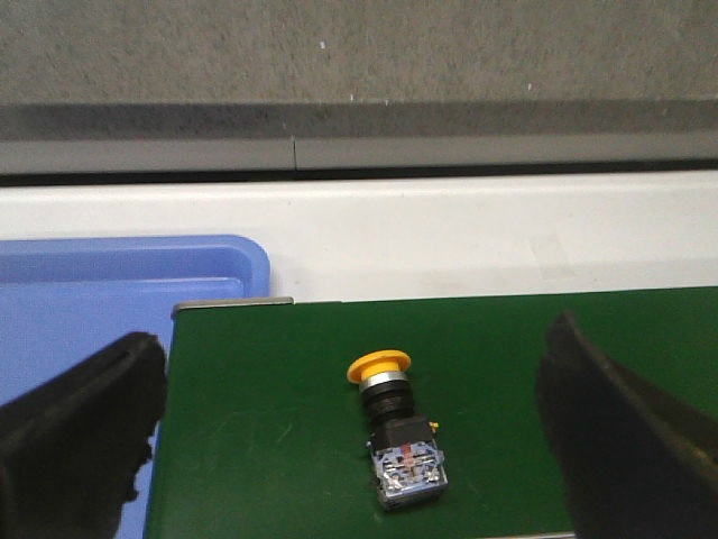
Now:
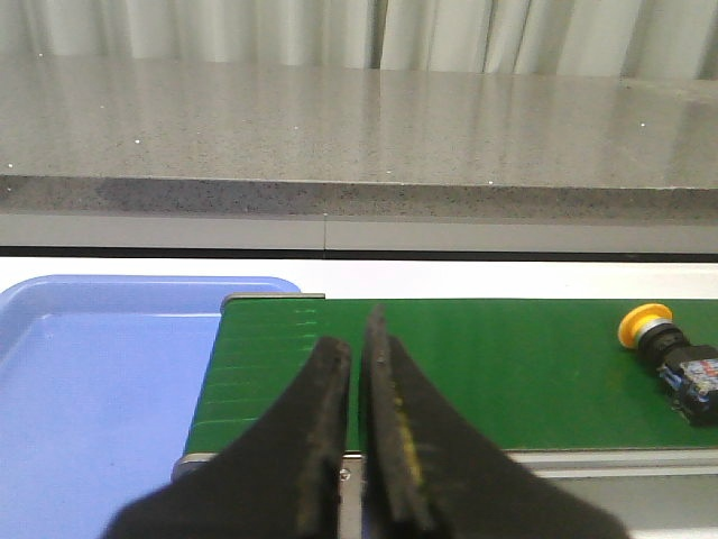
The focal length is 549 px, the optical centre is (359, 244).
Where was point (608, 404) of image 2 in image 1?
hidden
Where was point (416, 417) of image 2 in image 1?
on the gripper
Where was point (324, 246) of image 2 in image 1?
[294, 166]
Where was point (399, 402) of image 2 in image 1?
on the gripper
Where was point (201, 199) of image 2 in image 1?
[136, 124]
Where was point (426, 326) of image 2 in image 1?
[408, 343]
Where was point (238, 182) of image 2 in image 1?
[179, 105]
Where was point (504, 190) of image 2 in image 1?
[512, 105]
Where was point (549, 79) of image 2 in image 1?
out of view
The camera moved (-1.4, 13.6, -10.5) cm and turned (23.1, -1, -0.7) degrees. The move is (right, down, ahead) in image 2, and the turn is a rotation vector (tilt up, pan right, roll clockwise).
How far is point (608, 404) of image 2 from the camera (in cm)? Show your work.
In image 1: hidden, so can't triangulate
Depth by eye ≈ 33.7 cm
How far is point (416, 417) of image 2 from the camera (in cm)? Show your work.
In image 1: it moves with the camera, so can't triangulate
Depth by eye ≈ 8.1 cm
